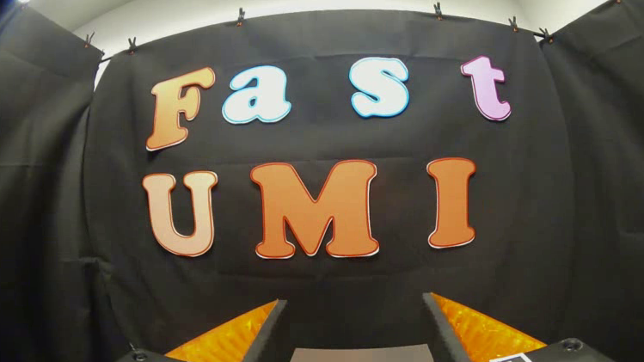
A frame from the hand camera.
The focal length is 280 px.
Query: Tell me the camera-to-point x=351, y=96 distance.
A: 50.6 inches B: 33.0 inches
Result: B: 33.0 inches
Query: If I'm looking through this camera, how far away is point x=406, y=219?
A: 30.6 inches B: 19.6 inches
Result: A: 30.6 inches
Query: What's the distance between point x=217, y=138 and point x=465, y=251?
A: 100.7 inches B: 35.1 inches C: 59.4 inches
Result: B: 35.1 inches
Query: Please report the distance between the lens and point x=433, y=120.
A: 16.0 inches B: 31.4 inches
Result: B: 31.4 inches
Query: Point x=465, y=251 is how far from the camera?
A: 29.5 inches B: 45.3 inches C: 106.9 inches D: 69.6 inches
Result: A: 29.5 inches
